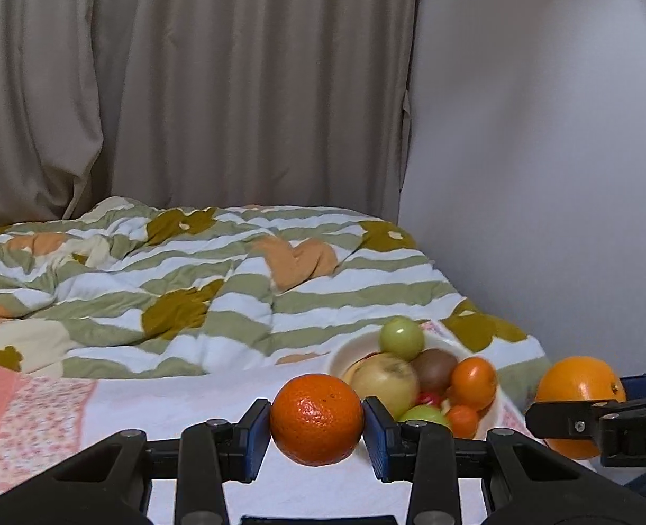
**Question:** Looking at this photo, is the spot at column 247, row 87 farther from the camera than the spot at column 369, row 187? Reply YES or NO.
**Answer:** NO

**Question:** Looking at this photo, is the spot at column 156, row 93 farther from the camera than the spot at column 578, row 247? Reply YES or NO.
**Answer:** YES

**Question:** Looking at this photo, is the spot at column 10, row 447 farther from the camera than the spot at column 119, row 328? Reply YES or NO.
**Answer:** NO

